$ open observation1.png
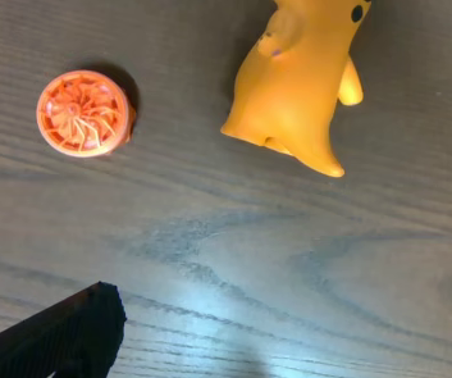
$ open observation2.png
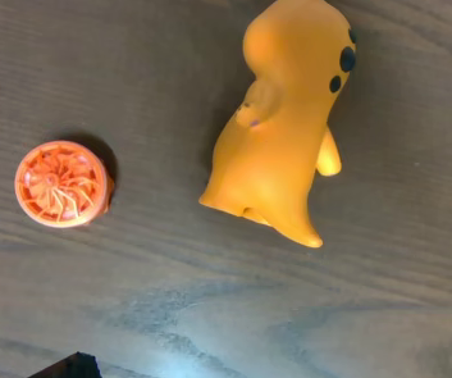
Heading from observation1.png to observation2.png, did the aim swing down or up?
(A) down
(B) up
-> (B) up
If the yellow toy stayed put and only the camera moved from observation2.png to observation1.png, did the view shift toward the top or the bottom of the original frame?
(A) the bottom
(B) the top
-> (A) the bottom
